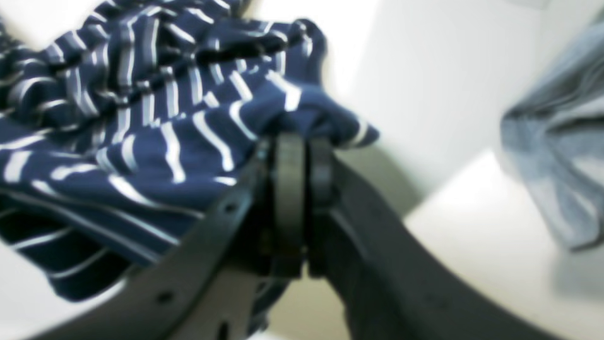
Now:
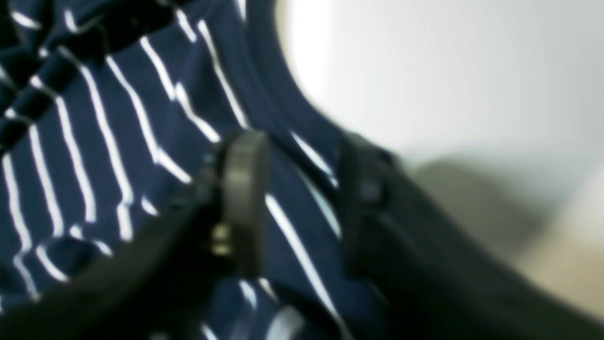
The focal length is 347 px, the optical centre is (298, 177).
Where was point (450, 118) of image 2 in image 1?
[404, 131]
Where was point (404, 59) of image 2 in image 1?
[386, 102]
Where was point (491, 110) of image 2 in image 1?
[422, 131]
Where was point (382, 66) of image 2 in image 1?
[375, 102]
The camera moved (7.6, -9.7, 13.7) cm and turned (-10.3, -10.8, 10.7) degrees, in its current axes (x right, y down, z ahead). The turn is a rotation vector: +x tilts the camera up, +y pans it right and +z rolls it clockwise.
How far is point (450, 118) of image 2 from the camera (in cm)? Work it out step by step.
Same point in image 1: (404, 131)
Lens distortion: small
Without the rotation = (404, 131) rotated by (10.3, 10.8, -10.7) degrees = (470, 30)
Shift in y = 30 - 118 = -88 px
Pixels from centre = 30 - 177 = -147 px
Depth = (focal length * move down - pixels from centre * move ahead) / shift = (347 * (-9.7) - (-147) * 13.7) / (-88) = (-3365.9 - (-2013.9)) / (-88) = -1352 / (-88) = 15.4 cm
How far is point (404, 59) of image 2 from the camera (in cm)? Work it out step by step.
Same point in image 1: (386, 102)
Lens distortion: small
Without the rotation = (386, 102) rotated by (10.3, 10.8, -10.7) degrees = (444, 2)
Shift in y = 2 - 59 = -57 px
Pixels from centre = 2 - 177 = -175 px
Depth = (focal length * move down - pixels from centre * move ahead) / shift = (347 * (-9.7) - (-175) * 13.7) / (-57) = (-3365.9 - (-2397.5)) / (-57) = -968.4 / (-57) = 17.0 cm
